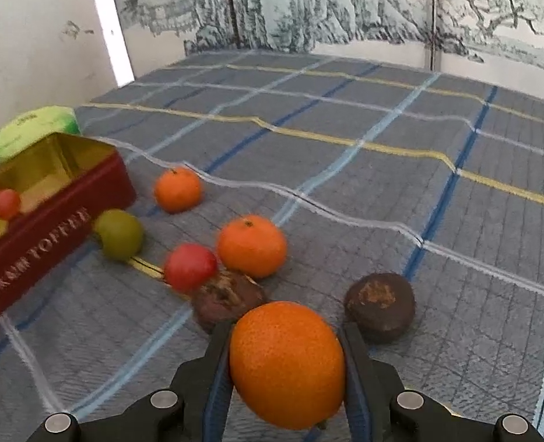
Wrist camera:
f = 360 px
Q1. Compute the depth of the surface at [84, 354] in camera coordinates. (in cm)
A1. 18.1

Q2. Tell me how far it is between the surface at [84, 354] and the surface at [26, 232]. (in cm)
A2. 11.0

Q3. How far does the surface at [26, 232] lie from the point of view of this shot, in cm?
A3. 22.4

Q4. Which object has the greater depth, the surface at [351, 385] or the surface at [139, 347]?
A4. surface at [139, 347]

Q5. Distance of the surface at [51, 73] from the lens, in cm?
A5. 96.5

Q6. Tell me the distance from the camera to the surface at [269, 144]. (in cm)
A6. 35.9

